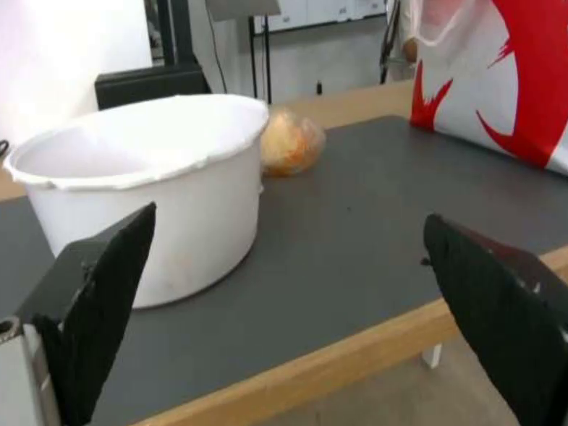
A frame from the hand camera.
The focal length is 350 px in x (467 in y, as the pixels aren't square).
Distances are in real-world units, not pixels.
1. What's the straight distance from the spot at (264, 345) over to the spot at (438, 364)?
120.2 centimetres
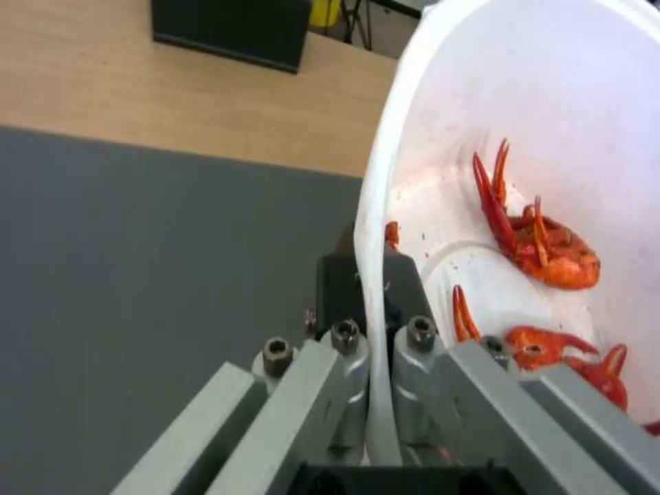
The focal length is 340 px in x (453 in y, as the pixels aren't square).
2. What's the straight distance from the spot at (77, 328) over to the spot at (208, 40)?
32.8 centimetres
